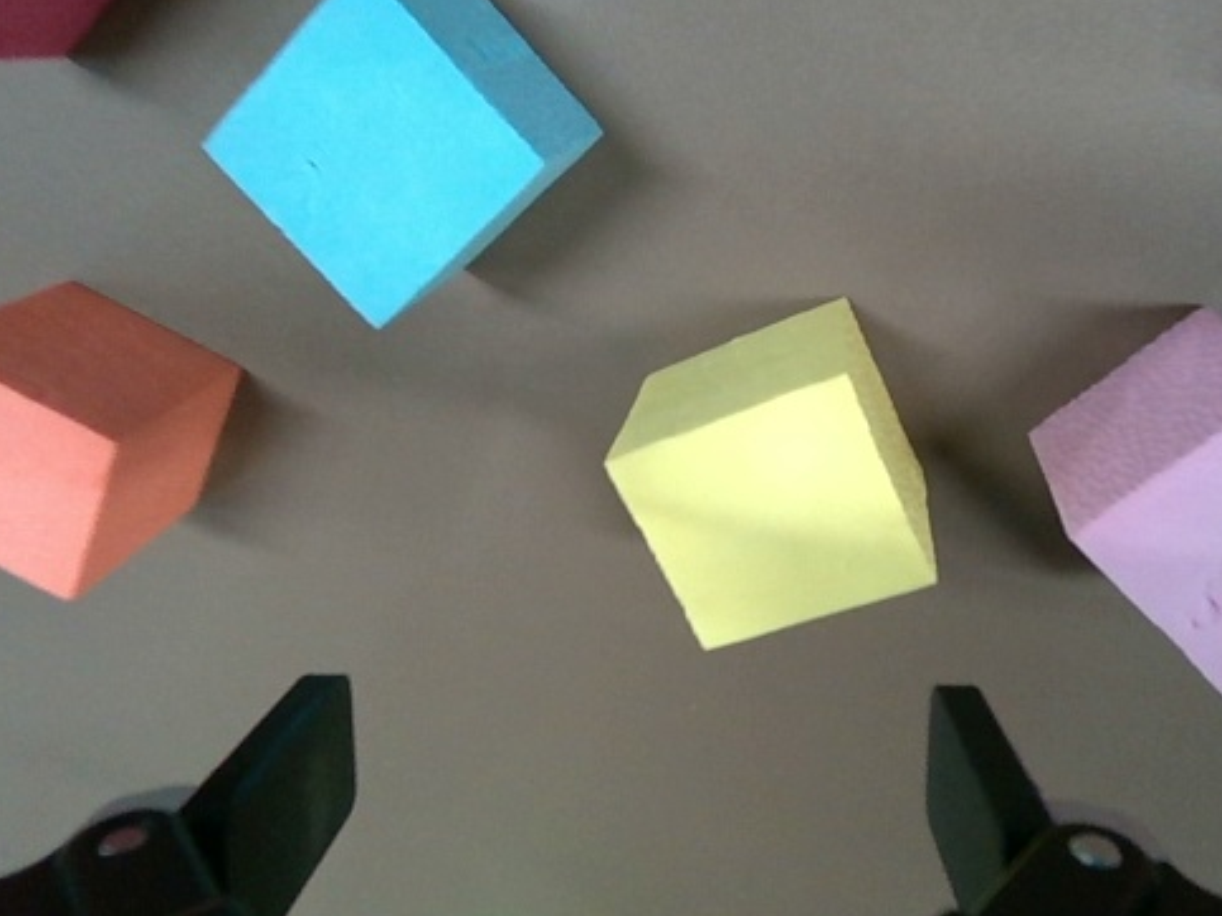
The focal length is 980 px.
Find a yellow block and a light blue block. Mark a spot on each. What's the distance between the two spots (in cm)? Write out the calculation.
Yellow block: at (760, 464), depth ≈ 23.4 cm
Light blue block: at (406, 122), depth ≈ 21.9 cm
Offset in the image plane ≈ 11.2 cm
Depth offset = 23.4 − 21.9 = 1.5 cm
Straight-line distance = √(offset in the image plane² + depth offset²) = √(11.2² + 1.5²) = 11.3 cm
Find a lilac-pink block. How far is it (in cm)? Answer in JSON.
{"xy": [1210, 489], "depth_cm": 22.3}
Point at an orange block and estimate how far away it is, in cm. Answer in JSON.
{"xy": [56, 421], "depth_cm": 26.1}
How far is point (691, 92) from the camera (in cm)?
26.6
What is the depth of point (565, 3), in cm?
26.2
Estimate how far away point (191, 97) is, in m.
0.285
